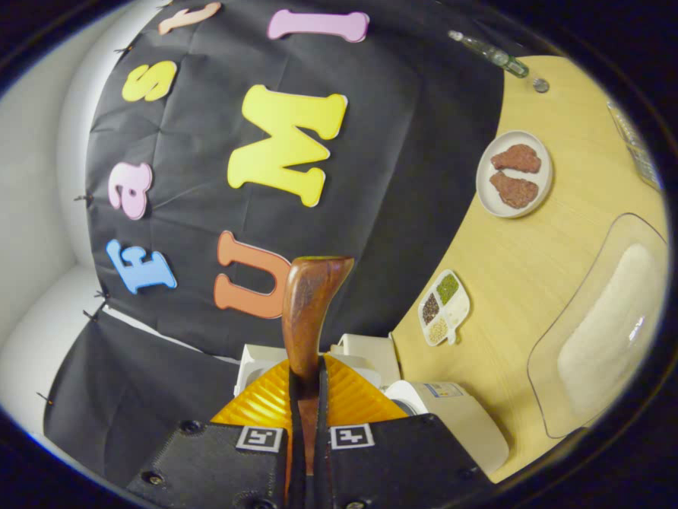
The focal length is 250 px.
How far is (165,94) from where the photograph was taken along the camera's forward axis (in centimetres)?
47.6

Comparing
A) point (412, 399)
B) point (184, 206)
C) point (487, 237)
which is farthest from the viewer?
point (184, 206)

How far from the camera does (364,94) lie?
0.508 m

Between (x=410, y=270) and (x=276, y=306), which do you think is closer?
(x=410, y=270)

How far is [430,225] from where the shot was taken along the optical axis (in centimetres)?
65.7

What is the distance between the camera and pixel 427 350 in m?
0.567

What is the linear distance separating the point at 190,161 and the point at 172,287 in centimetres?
53.4

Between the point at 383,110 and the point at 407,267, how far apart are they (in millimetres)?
505

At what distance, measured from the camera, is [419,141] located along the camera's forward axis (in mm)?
555

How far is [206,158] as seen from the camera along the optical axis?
23.73 inches

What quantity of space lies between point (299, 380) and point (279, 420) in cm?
4.1

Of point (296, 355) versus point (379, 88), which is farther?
point (379, 88)

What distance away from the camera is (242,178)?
0.635 meters

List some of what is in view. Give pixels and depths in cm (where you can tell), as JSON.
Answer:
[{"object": "spoon", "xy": [308, 301], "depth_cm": 10.9}, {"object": "bottle", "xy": [492, 55]}]

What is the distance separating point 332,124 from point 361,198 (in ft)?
0.790

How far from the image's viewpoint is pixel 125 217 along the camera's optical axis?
0.646 meters

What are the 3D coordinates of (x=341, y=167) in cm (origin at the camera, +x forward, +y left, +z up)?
(61.5, -1.3, 26.1)

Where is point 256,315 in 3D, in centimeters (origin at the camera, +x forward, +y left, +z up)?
(80.5, 28.7, -24.5)
